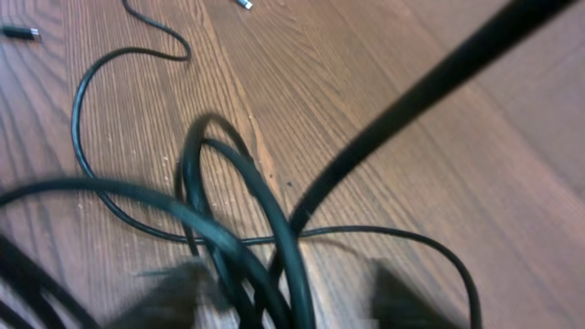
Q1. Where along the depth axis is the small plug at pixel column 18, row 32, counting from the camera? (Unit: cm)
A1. about 29.8 cm

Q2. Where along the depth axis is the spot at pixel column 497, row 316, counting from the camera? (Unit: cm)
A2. about 26.2 cm

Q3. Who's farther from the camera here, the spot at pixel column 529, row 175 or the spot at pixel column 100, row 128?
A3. the spot at pixel column 529, row 175

